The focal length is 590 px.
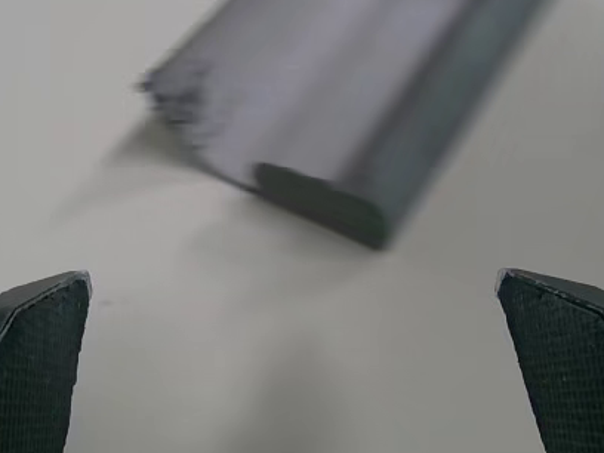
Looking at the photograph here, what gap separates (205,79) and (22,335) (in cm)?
17.8

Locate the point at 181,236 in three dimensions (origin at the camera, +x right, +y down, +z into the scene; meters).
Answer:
(-0.046, 0.004, 0.218)

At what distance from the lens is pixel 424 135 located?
0.643 feet

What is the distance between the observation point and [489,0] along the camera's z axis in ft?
0.697

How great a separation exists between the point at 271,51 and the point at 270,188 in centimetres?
7.2

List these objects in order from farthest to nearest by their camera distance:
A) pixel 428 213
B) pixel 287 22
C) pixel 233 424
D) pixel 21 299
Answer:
pixel 287 22, pixel 428 213, pixel 233 424, pixel 21 299

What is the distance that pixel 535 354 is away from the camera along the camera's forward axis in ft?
0.309

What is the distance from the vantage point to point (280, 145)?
0.769ft

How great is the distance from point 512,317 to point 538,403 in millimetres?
14

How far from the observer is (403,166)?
19.1 centimetres

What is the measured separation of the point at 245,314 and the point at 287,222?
0.128 feet

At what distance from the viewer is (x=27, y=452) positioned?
6.9cm

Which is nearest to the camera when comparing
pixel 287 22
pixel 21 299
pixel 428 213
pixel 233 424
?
pixel 21 299

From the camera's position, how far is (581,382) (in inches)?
3.21

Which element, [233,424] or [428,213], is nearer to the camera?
[233,424]

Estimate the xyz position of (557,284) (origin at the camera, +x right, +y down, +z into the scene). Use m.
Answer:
(0.038, 0.009, 0.092)

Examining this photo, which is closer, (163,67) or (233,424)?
(233,424)

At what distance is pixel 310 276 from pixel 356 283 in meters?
0.016

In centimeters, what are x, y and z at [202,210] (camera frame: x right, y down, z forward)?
(-3.9, -0.6, 22.4)

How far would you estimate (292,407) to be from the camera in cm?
17.4

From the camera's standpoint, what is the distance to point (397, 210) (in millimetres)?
199

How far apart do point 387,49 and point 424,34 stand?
1.7 cm

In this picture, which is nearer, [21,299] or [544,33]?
[21,299]
